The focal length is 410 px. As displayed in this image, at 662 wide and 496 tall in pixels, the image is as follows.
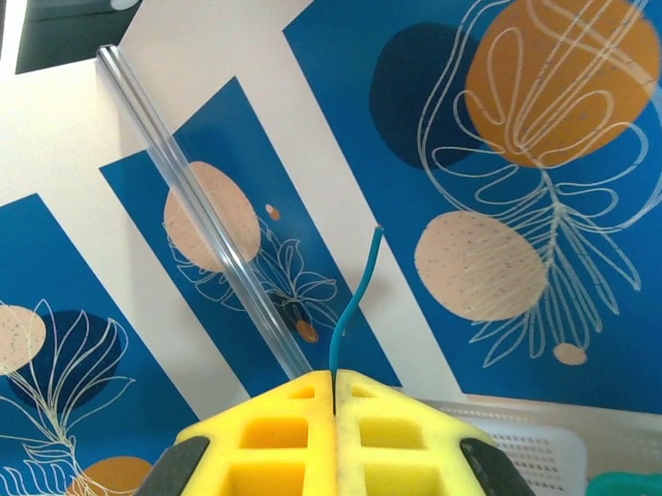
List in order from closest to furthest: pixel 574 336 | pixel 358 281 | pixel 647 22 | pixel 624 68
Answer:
pixel 647 22 < pixel 624 68 < pixel 574 336 < pixel 358 281

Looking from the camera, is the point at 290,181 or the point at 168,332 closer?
the point at 290,181

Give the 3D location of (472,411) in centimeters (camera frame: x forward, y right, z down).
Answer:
(66.9, 23.7, 27.2)

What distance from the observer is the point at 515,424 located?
596 mm

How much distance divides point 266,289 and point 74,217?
1.259 feet

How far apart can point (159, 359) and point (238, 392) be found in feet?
0.604

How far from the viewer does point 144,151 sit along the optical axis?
796 millimetres

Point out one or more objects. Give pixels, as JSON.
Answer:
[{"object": "thin blue cable", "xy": [354, 299]}]

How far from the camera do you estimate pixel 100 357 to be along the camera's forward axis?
0.693 metres

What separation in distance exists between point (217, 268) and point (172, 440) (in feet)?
1.115

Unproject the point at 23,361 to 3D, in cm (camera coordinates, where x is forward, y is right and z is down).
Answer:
(62.3, -47.3, 17.5)

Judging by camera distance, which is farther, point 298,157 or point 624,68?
point 298,157

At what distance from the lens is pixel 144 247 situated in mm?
770

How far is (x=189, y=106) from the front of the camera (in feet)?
2.380

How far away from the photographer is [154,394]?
2.428 ft

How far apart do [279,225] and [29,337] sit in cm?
43.6

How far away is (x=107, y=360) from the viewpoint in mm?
698

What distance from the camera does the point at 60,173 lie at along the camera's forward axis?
695mm
